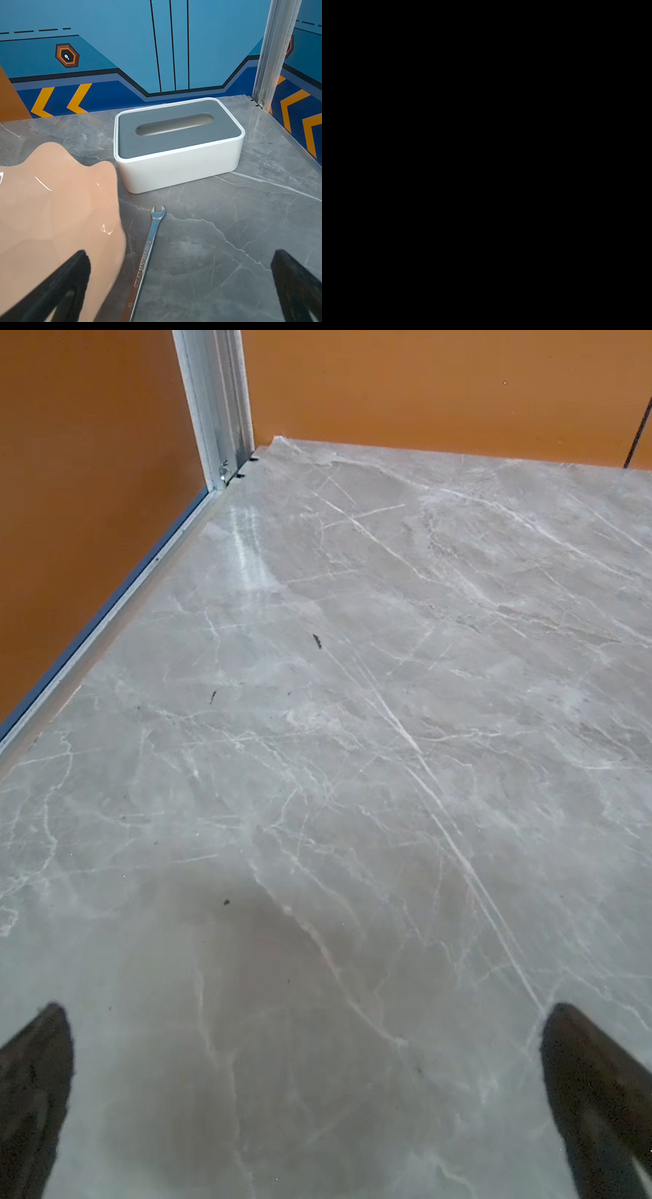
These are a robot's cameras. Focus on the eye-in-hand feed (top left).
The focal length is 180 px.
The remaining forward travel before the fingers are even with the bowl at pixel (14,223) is 99 mm.
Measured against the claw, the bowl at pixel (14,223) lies left.
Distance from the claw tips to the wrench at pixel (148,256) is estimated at 118 mm.
